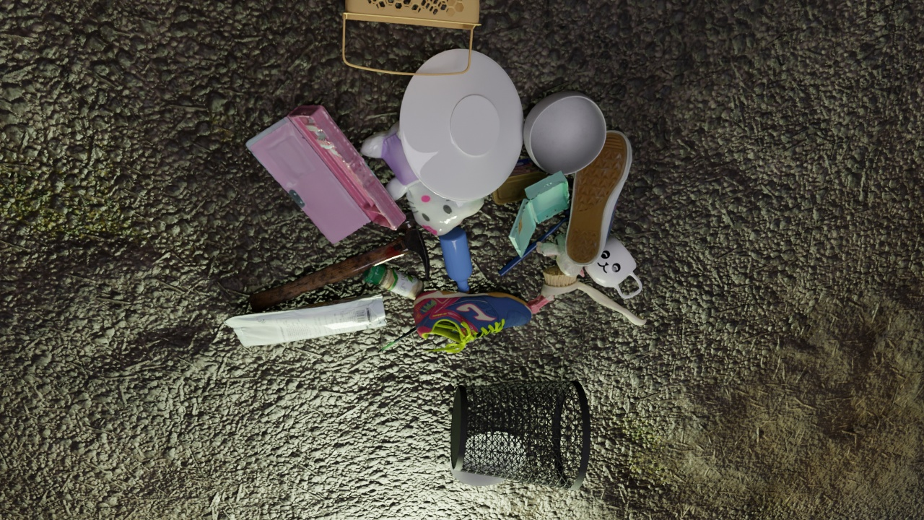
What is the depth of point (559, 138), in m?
1.045
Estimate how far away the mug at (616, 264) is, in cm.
121.7
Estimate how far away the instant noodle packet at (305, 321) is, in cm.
118.7
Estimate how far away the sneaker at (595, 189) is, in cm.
114.5
